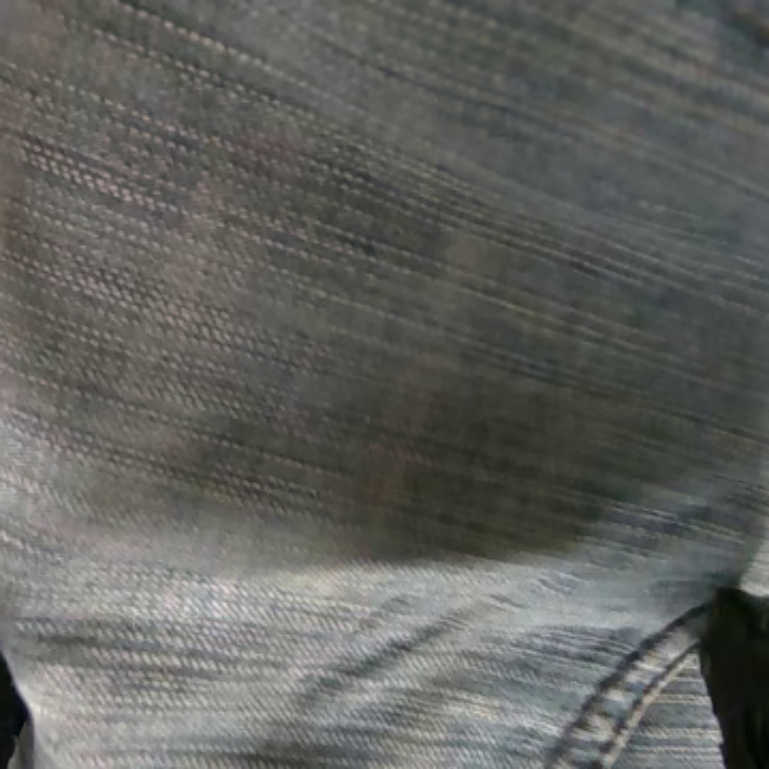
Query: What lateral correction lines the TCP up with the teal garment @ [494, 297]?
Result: 0.014m to the right
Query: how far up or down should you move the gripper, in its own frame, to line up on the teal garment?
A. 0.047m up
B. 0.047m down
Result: A
